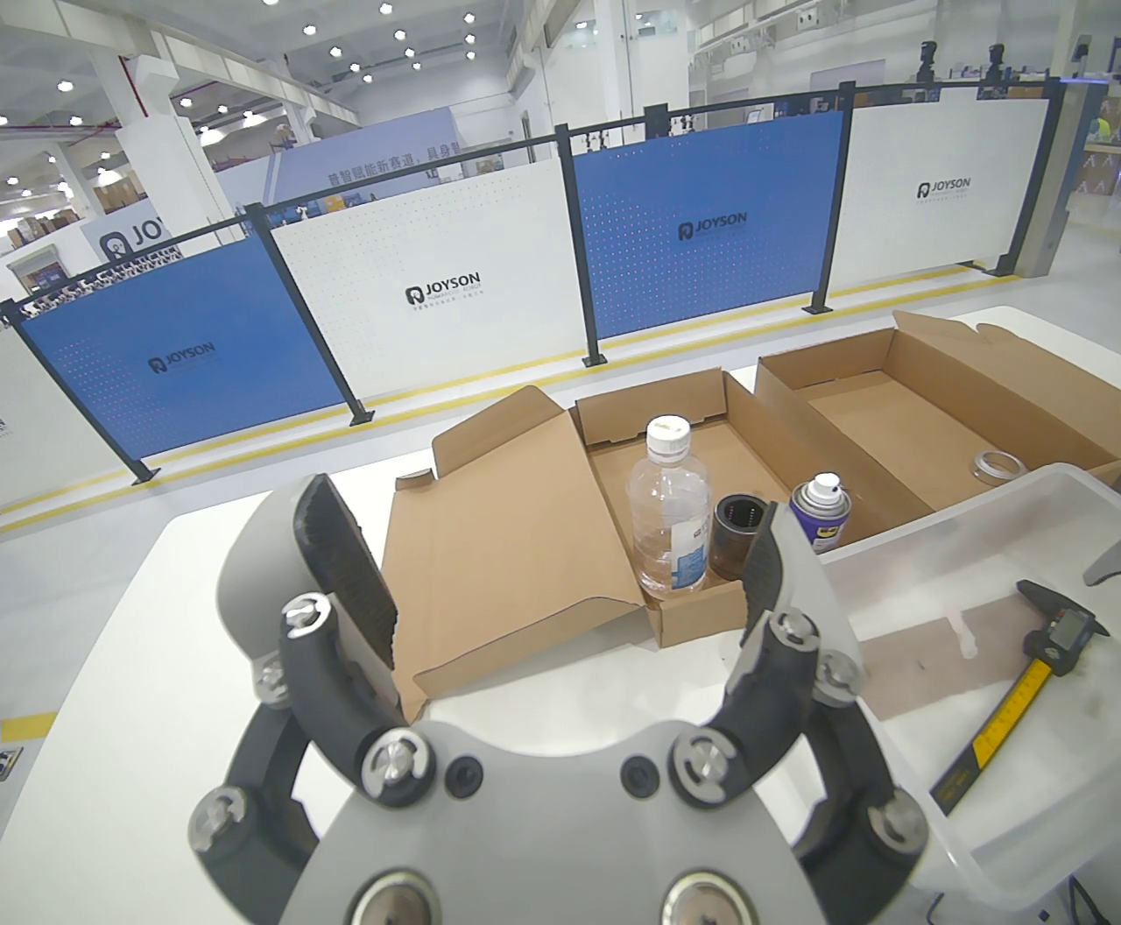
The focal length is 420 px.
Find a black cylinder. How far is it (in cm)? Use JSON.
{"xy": [736, 546], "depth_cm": 36.5}
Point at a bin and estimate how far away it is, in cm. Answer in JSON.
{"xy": [962, 509], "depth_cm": 30.3}
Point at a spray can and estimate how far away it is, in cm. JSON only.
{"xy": [819, 516], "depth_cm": 32.5}
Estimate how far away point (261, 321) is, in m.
2.143
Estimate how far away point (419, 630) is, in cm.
40.8
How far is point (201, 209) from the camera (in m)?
2.637
